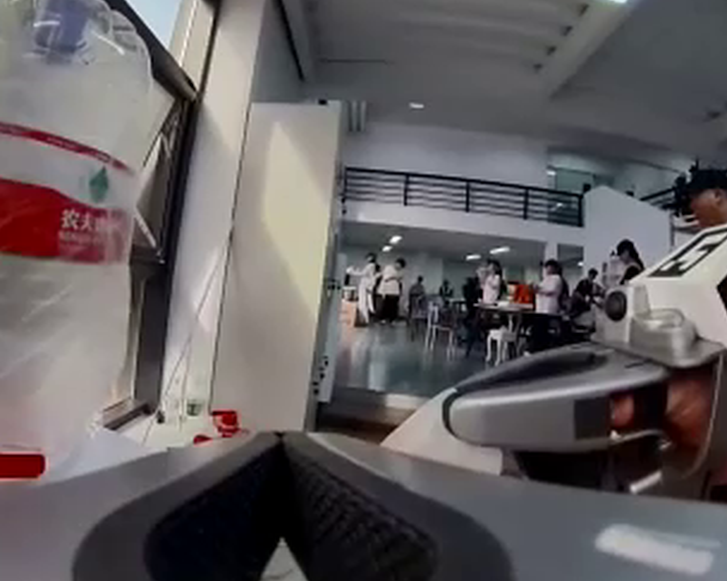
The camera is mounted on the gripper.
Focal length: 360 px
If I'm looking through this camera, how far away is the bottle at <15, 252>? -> 0.19 m
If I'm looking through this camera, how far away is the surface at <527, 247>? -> 4.95 m
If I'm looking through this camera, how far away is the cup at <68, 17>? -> 0.19 m
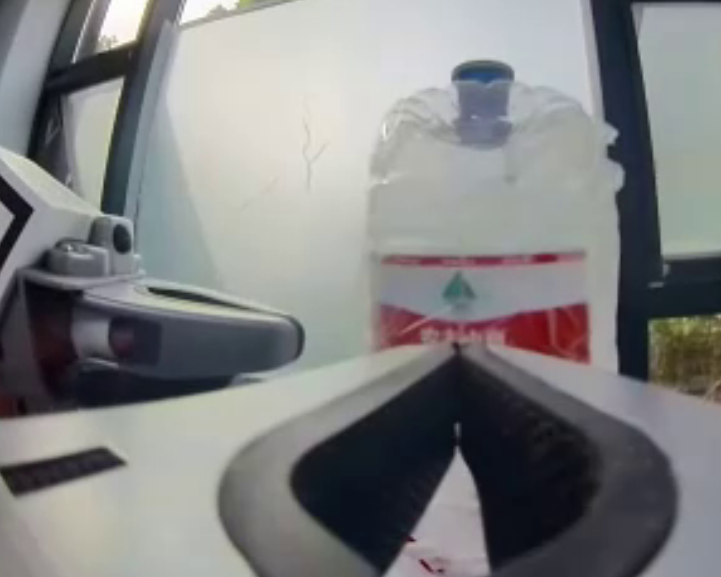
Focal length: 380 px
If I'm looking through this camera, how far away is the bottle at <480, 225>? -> 0.27 m
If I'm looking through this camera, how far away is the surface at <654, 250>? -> 0.67 m
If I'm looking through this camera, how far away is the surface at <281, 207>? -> 1.15 m
